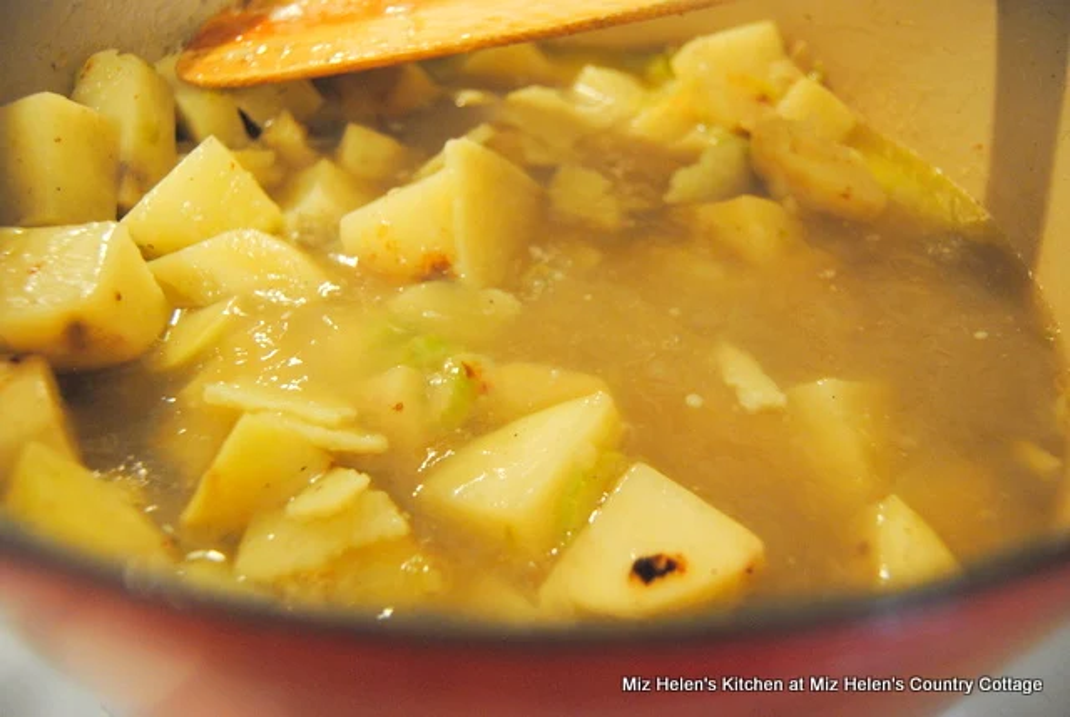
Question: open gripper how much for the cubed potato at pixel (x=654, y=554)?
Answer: 0.024 m

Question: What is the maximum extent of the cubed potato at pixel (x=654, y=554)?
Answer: 0.035 m

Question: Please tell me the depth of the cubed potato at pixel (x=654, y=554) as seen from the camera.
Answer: 0.237 m

